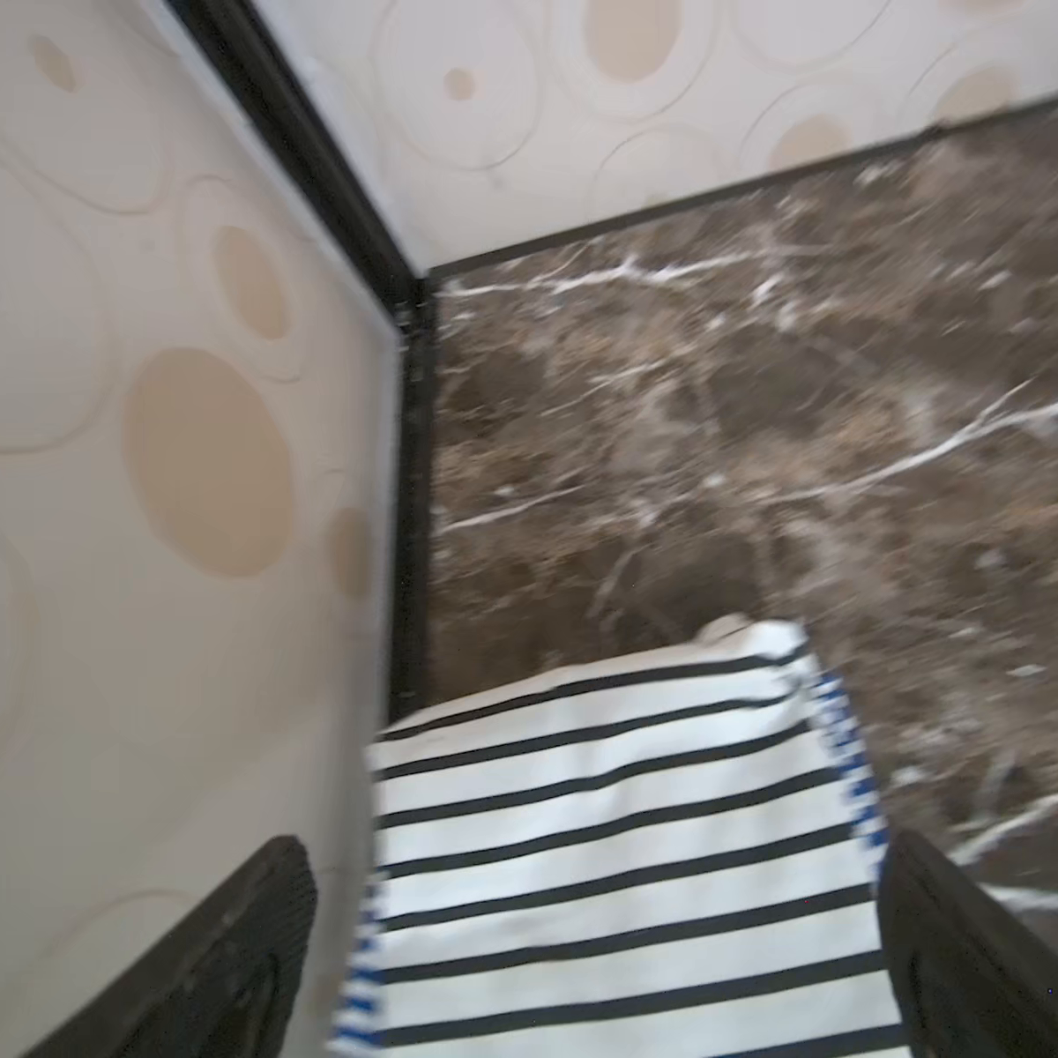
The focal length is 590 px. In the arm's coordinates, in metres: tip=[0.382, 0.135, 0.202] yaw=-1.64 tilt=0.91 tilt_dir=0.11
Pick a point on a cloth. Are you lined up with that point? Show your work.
Cloth: pixel (630, 828)
Spot straight below the gripper: (683, 832)
Offset right in the image ≈ -0.020 m
Offset up in the image ≈ 0.002 m
Image right, in the arm's axes = (cos(yaw), sin(yaw)) = (cos(-1.64), sin(-1.64)) = (-0.069, -0.998)
Image up, in the arm's axes = (-sin(yaw), cos(yaw)) = (0.998, -0.069)
Move = offset right × image right + offset up × image up = -0.020 × (-0.069, -0.998) + 0.002 × (0.998, -0.069) = (0.003, 0.020) m
Target = tip + move = (0.382, 0.135) + (0.003, 0.020) = (0.385, 0.155) m
Distance to move = √(0.003² + 0.020²) = 0.02022 m
Lined up (within 0.02 m)? 0.02022 ≥ 0.02, so no
